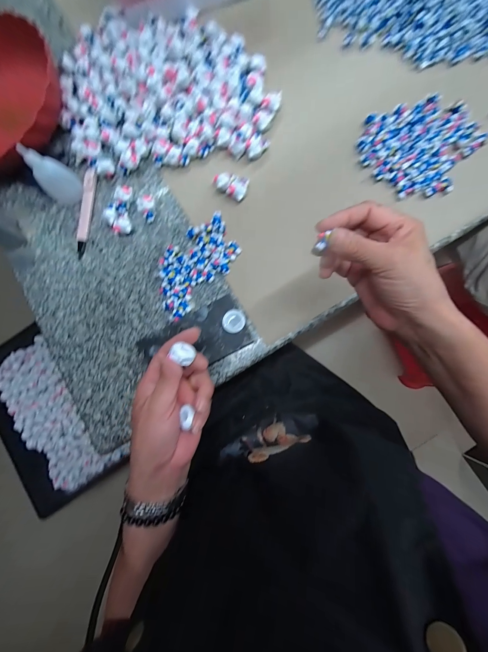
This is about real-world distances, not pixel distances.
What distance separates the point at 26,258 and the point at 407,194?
0.583m

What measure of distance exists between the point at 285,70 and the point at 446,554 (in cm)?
61.7

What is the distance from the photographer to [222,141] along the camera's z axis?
1.238ft

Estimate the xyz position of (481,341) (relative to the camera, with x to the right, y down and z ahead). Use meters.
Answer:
(0.198, 0.013, 0.210)

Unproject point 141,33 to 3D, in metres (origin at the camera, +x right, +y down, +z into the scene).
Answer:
(-0.161, -0.461, 0.395)

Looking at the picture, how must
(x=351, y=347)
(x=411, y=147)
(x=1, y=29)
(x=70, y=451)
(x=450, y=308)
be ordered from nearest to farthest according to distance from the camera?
(x=450, y=308)
(x=411, y=147)
(x=1, y=29)
(x=70, y=451)
(x=351, y=347)

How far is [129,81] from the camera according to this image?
377mm

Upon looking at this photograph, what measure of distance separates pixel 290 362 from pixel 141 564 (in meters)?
0.353

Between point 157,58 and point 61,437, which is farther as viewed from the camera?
point 61,437

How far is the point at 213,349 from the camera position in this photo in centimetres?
33.7

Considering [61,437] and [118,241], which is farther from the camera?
[61,437]

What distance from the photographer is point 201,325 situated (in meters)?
0.342

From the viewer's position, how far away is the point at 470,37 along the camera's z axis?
36.4 centimetres

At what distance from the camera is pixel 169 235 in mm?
386

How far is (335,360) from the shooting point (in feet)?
3.458

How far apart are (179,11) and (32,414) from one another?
92.0 centimetres

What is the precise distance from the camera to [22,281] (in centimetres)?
39.3

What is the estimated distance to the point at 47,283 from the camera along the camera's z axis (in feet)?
1.273

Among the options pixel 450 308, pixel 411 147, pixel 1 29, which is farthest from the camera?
pixel 1 29

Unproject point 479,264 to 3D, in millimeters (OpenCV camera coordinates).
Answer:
(458, -120, 488)

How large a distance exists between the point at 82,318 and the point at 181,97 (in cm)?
36.9

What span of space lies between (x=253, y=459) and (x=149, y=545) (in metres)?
0.145
